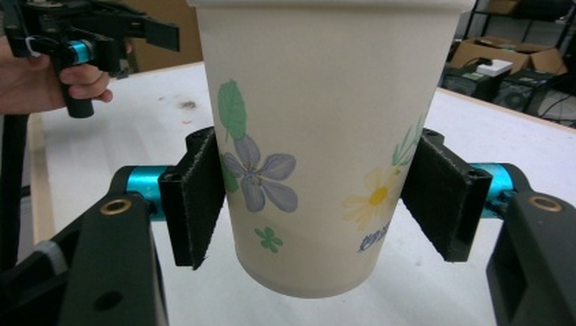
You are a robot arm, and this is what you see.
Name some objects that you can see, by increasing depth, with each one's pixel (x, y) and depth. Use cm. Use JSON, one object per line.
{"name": "cardboard box", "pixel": [148, 57], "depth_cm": 162.9}
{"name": "cardboard box", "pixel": [545, 59], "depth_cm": 210.1}

